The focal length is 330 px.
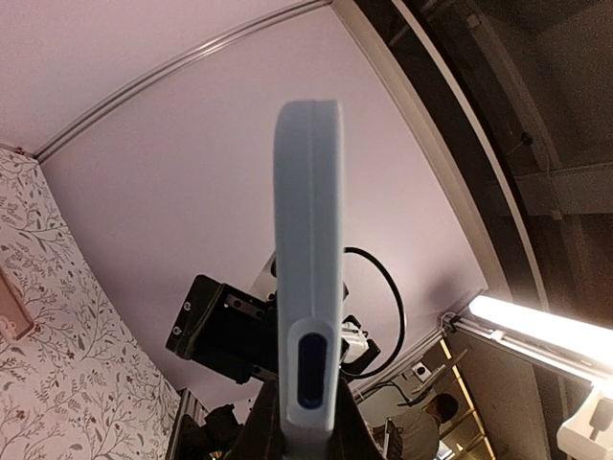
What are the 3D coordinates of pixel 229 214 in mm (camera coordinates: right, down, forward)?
(-183, -27, 787)

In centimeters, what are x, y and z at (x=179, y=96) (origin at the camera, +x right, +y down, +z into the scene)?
(-32.0, -33.2, 75.6)

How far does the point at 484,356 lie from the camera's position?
340.4 cm

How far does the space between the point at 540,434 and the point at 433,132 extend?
12.966ft

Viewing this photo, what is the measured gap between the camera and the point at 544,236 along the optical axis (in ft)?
6.91

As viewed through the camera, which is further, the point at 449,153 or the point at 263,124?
the point at 449,153

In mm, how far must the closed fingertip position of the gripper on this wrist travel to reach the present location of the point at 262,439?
36

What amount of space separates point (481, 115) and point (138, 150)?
1982mm

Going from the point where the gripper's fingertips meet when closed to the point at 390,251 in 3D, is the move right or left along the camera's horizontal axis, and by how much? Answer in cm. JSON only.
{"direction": "right", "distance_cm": 23.8}

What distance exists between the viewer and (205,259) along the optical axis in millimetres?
774

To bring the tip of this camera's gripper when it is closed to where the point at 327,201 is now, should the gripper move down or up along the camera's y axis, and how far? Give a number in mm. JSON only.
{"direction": "up", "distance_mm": 56}

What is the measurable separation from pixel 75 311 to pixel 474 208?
9.351ft

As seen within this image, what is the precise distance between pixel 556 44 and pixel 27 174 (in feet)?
8.84

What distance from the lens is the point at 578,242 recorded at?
1886 millimetres

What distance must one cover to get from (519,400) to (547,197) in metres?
2.72

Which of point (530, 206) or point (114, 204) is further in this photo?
point (530, 206)

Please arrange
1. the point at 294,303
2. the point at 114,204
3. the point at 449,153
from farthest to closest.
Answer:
1. the point at 449,153
2. the point at 114,204
3. the point at 294,303

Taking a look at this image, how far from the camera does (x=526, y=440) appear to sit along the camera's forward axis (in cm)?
309.8

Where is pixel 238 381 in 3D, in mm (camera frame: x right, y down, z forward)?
(-51, 124, 236)

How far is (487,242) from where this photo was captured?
102.50 inches

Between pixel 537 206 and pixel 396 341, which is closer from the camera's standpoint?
pixel 396 341

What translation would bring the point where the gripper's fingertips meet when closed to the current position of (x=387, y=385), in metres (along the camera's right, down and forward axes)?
(0.243, 0.415, 0.759)

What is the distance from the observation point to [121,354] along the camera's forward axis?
57.4 centimetres

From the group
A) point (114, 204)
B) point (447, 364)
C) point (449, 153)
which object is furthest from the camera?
point (449, 153)

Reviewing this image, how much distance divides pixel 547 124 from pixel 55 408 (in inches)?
104.42

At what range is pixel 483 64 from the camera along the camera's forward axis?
196.1 centimetres

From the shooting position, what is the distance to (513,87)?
6.087 ft
